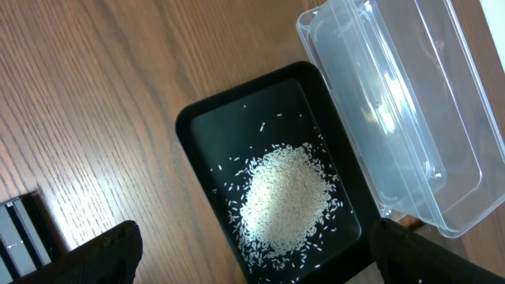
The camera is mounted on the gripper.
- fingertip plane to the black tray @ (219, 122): 220 millimeters
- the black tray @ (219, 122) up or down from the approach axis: down
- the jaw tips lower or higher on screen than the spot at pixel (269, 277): higher
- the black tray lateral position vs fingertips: left: 42 millimeters
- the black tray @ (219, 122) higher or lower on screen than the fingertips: higher
